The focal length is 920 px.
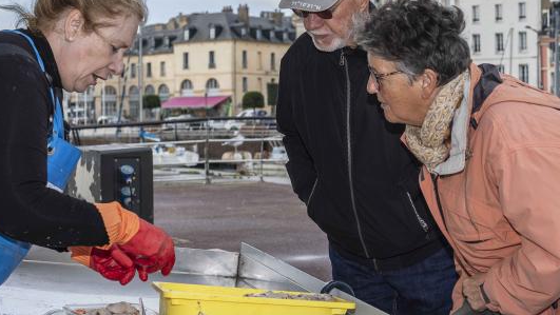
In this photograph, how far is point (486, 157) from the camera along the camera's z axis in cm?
233

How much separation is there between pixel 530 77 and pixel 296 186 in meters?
65.6

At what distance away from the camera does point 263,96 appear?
255 feet

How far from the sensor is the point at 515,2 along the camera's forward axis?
225 feet

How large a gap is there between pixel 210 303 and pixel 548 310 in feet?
3.01

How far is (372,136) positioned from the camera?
3254mm

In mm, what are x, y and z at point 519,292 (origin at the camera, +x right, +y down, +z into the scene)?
(613, 346, 2359)

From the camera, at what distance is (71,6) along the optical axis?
7.78 ft

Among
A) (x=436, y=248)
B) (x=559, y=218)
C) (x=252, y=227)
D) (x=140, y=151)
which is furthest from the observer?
(x=252, y=227)

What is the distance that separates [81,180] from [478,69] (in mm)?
3400

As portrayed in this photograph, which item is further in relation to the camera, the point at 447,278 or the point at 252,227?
the point at 252,227

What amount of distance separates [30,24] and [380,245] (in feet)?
4.89

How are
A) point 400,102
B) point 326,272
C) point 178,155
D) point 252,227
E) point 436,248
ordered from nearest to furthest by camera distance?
point 400,102, point 436,248, point 326,272, point 252,227, point 178,155

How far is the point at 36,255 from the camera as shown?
14.6 ft

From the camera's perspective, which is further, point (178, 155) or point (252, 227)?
point (178, 155)

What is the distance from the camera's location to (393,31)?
2.56m

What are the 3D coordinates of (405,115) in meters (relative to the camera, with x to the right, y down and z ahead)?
(0.36, -0.12, 2.66)

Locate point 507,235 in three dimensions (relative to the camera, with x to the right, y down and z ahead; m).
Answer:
(0.61, 0.21, 2.45)

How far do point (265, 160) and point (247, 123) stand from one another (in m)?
38.7

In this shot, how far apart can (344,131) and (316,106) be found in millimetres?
169

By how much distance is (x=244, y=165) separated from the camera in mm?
29391

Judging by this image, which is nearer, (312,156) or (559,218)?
(559,218)

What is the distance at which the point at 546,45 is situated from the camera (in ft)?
219
